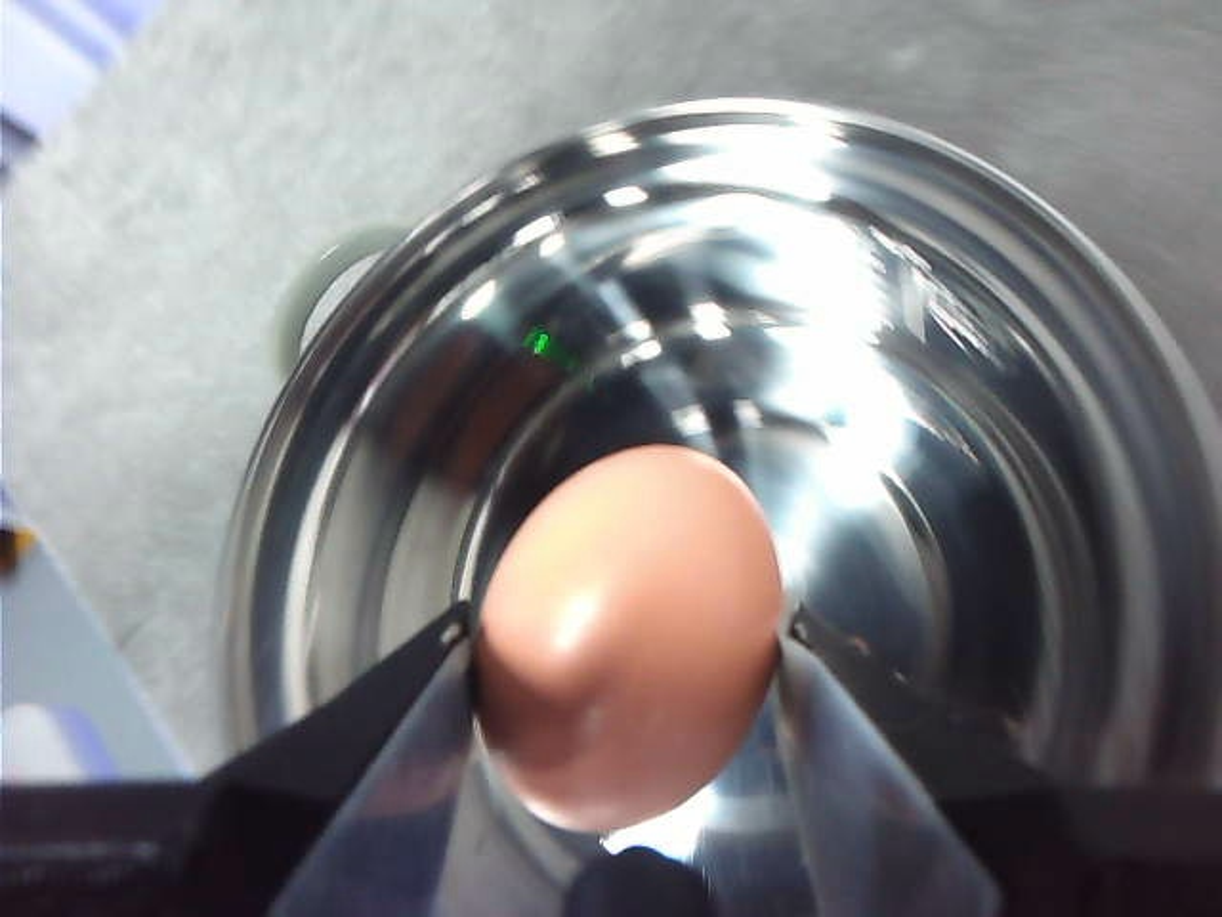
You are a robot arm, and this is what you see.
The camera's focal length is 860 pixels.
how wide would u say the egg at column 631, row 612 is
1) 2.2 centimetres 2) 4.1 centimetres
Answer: 2)
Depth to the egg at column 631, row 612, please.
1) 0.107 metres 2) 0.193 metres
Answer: 1)
